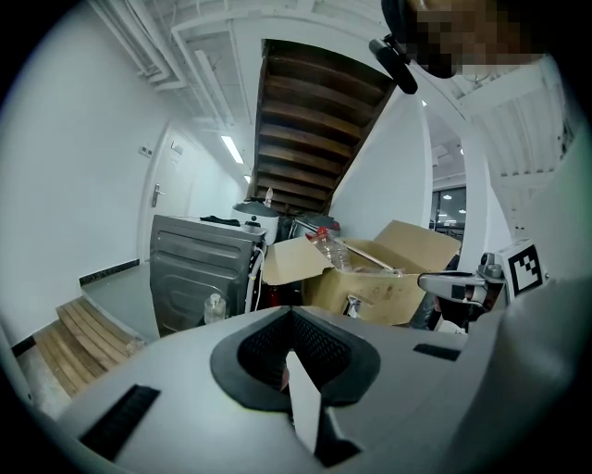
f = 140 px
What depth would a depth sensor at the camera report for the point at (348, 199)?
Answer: approximately 1.93 meters
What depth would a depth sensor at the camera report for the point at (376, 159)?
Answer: approximately 1.32 meters
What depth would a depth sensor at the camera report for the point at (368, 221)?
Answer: approximately 1.38 meters
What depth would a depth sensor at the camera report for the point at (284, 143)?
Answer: approximately 1.60 meters
